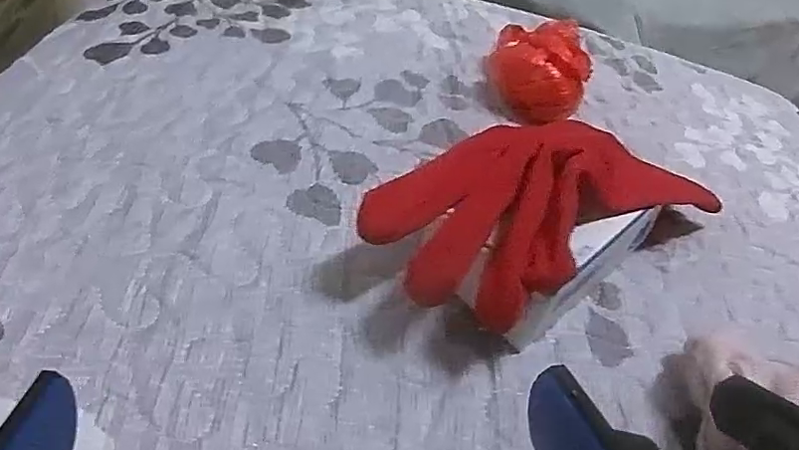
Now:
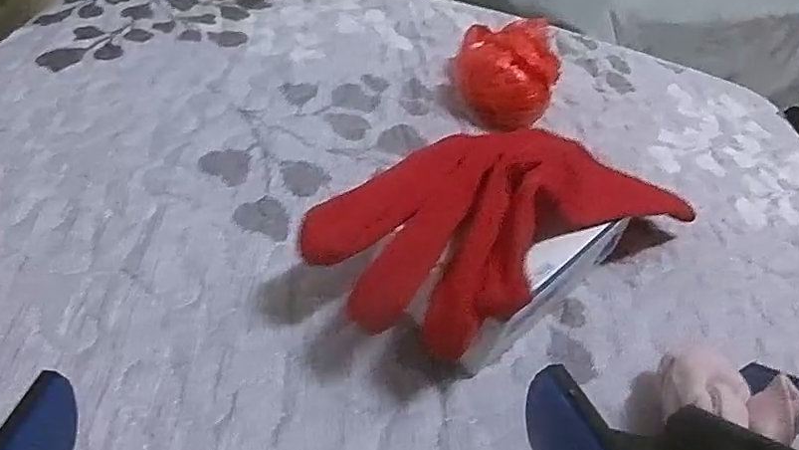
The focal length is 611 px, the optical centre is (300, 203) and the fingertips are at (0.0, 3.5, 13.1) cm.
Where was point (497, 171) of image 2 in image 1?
[541, 157]
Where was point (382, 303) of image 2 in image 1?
[435, 280]
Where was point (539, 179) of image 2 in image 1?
[580, 165]
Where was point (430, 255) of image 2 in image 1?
[479, 237]
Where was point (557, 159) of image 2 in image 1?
[595, 148]
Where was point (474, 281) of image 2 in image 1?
[522, 258]
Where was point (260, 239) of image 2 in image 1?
[312, 223]
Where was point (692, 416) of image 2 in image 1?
[737, 385]
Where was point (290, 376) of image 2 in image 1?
[347, 350]
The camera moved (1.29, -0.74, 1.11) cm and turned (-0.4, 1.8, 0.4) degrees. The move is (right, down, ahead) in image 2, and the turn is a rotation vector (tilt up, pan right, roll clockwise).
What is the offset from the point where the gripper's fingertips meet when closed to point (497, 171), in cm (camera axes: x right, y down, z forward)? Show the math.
In image 1: (541, 157)
Lens distortion: too large to triangulate
Estimated depth ≈ 19.1 cm
Right of the camera ≈ 6.4 cm
Down from the camera ≈ -1.0 cm
Offset = (right, down, depth) − fingertips = (6.4, -1.0, 19.1) − (0.0, 3.5, 13.1) = (6.4, -4.5, 6.0) cm
Would closing now pinch that exact spot? no
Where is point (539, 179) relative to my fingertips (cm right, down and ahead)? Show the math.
In image 1: (580, 165)
Lens distortion: too large to triangulate
Estimated depth ≈ 18.6 cm
Right of the camera ≈ 7.7 cm
Down from the camera ≈ -0.8 cm
Offset = (right, down, depth) − fingertips = (7.7, -0.8, 18.6) − (0.0, 3.5, 13.1) = (7.7, -4.3, 5.5) cm
Would closing now pinch that exact spot? no
